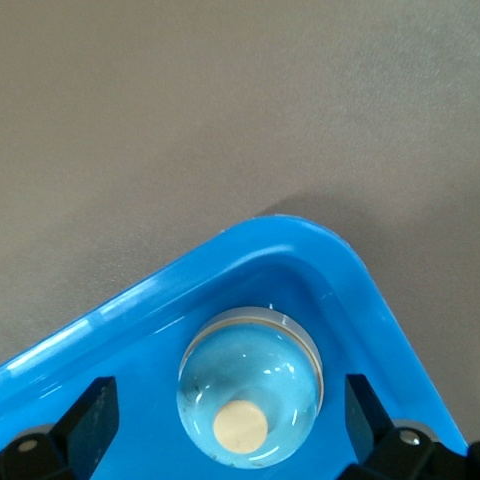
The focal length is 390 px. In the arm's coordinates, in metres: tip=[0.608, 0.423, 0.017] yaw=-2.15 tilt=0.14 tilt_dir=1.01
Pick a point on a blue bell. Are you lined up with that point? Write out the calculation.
Blue bell: pixel (251, 401)
Spot straight below the gripper: (230, 382)
Gap right in the picture: about 0.013 m
Gap up in the picture: about 0.005 m, after correcting for the viewing angle (in raw pixels, the point is below the landing spot)
Picture right, in the arm's axes = (cos(yaw), sin(yaw)) = (cos(-2.15), sin(-2.15)) = (-0.547, -0.837)
Picture up, in the arm's axes = (-sin(yaw), cos(yaw)) = (0.837, -0.547)
Move = gap right * picture right + gap up * picture up = 0.013 * (-0.547, -0.837) + 0.005 * (0.837, -0.547) = (-0.003, -0.014) m
New position = tip + move = (0.608, 0.423) + (-0.003, -0.014) = (0.605, 0.409) m
Distance to move = sqrt((-0.003)^2 + (-0.014)^2) = 0.014 m
Lined up (within 0.02 m)? 0.014 < 0.02, so yes
